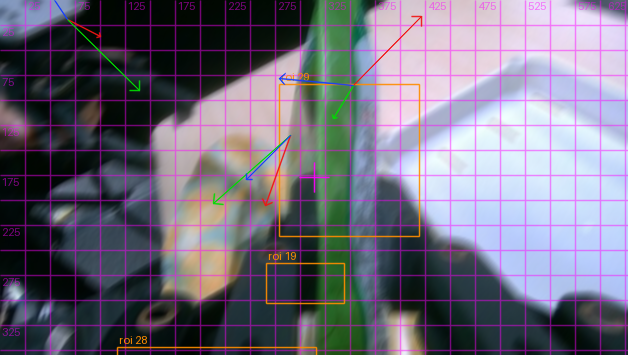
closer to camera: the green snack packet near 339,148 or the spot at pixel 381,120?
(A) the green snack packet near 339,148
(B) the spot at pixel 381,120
(A) the green snack packet near 339,148

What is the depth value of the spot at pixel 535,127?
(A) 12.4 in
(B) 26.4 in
(A) 12.4 in

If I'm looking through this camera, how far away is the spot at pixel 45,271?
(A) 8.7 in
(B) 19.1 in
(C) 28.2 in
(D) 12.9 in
(B) 19.1 in

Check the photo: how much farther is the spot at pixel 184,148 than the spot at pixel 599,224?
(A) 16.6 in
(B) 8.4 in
(B) 8.4 in

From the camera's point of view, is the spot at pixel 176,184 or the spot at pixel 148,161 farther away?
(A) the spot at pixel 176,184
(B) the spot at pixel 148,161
(A) the spot at pixel 176,184

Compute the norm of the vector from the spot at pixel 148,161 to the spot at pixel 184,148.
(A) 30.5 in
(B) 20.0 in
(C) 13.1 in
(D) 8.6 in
(D) 8.6 in

